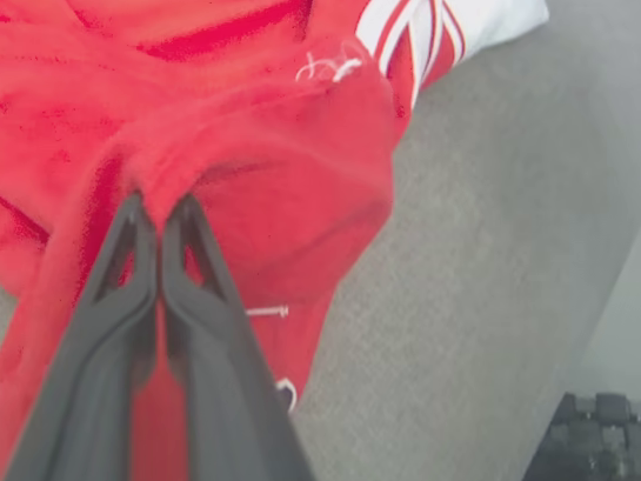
Distance between the garment at (146,58) and the point at (479,442) please
[millimeters] Answer in JSON. -> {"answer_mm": 185}
I'm wondering how far the point at (399,420) is from the point at (616,247). [millimeters] Answer in JSON. -> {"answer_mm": 137}
Need the closer of the point at (536,84) and the garment at (146,58) to the camera. Answer in JSON. -> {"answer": "garment at (146,58)"}
please estimate depth for the point at (479,442)
[millimeters] Answer in JSON. -> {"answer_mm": 228}
Range to the point at (399,420)? [millimeters] Answer in JSON. -> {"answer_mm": 220}
